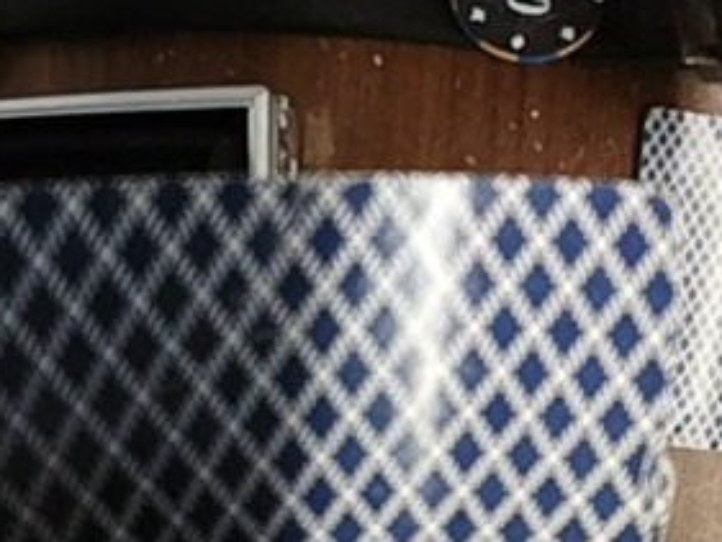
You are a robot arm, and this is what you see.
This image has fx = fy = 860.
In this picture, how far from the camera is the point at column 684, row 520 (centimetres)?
21
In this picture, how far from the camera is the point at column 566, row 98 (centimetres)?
21
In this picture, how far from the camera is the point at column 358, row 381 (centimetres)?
6
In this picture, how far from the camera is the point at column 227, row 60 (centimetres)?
23
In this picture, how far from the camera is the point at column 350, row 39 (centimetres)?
22
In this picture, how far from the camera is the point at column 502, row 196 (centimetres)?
6
